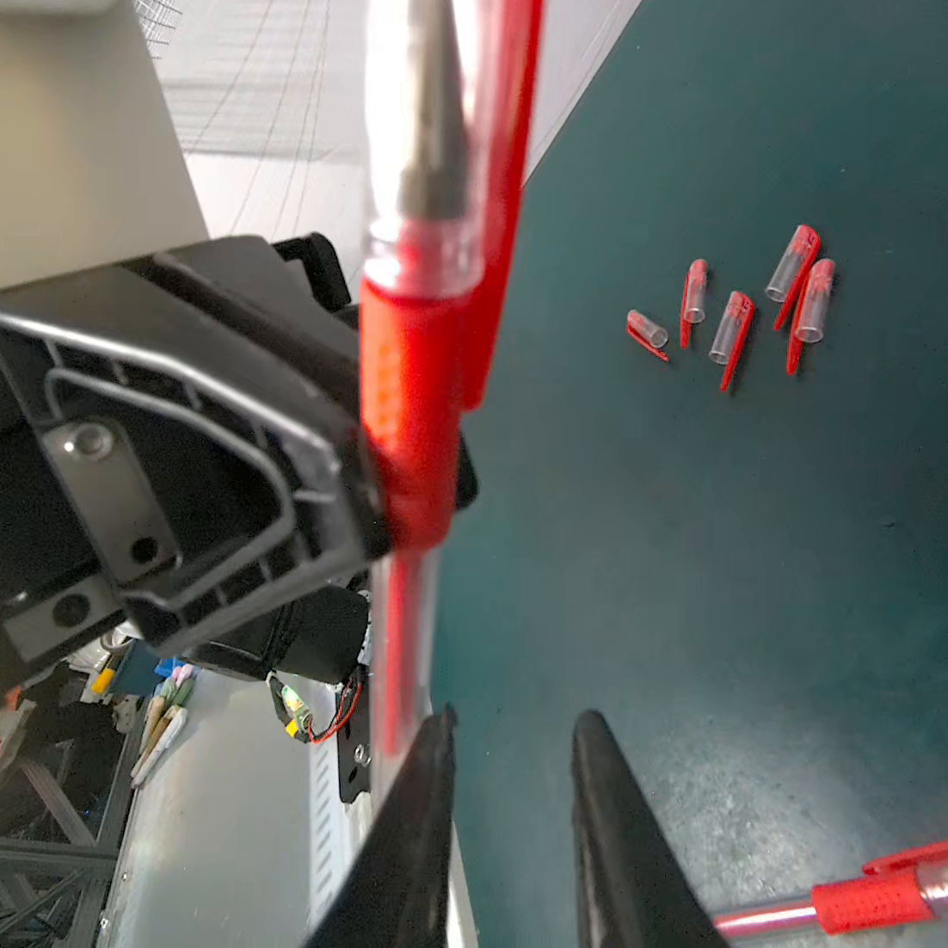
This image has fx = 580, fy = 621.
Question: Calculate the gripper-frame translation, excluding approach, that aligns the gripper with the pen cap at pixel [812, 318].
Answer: Right 5.2 in, up 0.4 in

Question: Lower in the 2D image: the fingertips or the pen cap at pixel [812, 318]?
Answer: The fingertips

